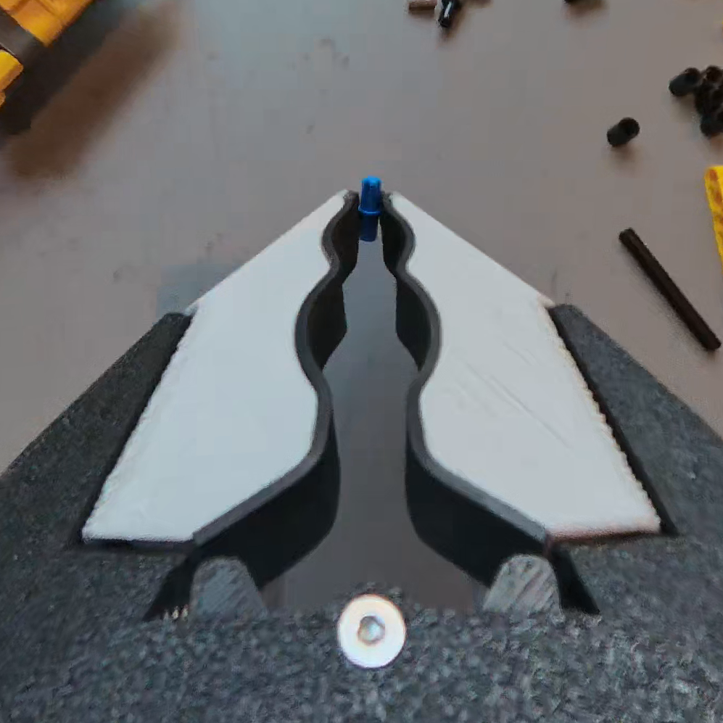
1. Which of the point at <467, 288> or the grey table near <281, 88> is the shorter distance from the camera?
point at <467, 288>
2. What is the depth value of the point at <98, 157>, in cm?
17.7
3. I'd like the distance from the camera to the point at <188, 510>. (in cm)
7.0
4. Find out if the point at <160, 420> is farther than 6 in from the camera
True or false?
false
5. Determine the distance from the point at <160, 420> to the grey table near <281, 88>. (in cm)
14.1
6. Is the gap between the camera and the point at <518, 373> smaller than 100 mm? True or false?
true
